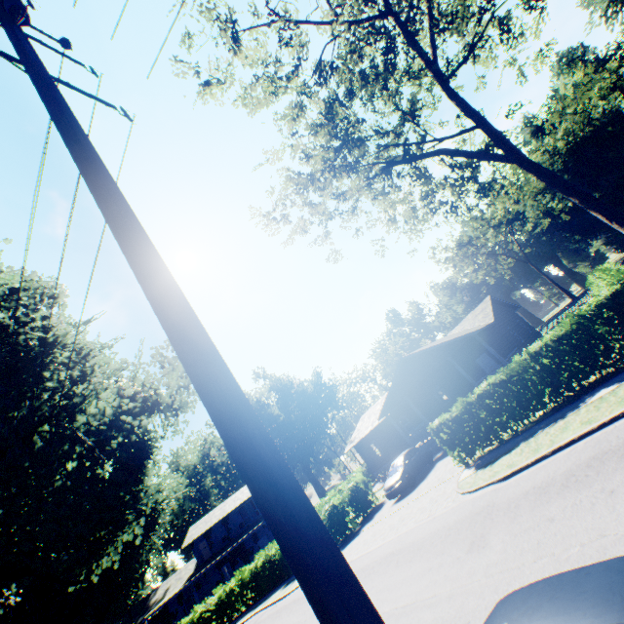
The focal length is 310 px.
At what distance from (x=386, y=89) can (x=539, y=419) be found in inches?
610

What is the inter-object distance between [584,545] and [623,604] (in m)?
4.64

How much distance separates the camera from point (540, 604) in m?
2.24

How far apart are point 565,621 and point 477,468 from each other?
40.4 feet

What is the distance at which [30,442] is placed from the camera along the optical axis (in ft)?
34.9

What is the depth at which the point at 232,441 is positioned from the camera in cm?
151

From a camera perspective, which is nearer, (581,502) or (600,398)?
(581,502)

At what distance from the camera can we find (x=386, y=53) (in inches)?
539

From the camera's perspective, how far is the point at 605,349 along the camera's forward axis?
35.5 ft

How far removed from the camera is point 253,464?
1447 mm

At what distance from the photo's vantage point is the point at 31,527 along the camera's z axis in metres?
13.9

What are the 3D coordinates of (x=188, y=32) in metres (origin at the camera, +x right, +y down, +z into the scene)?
(-5.28, -11.96, 13.36)

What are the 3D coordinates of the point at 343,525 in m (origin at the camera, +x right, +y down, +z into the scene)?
(2.05, 13.77, 20.17)

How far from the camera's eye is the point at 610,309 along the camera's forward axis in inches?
415

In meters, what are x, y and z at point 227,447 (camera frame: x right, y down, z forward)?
(-0.42, 0.67, 1.54)

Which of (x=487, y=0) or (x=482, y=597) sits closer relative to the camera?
(x=482, y=597)

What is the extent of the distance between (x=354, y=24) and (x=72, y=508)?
81.8 feet

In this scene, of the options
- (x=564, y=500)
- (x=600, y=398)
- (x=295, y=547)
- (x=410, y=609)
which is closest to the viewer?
(x=295, y=547)

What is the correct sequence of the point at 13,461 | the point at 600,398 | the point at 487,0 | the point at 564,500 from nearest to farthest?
1. the point at 564,500
2. the point at 600,398
3. the point at 13,461
4. the point at 487,0

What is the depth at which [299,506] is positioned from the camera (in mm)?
1376

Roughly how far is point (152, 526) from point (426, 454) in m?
55.5

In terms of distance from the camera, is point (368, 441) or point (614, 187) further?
point (614, 187)

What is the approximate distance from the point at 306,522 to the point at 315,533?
0.06 metres
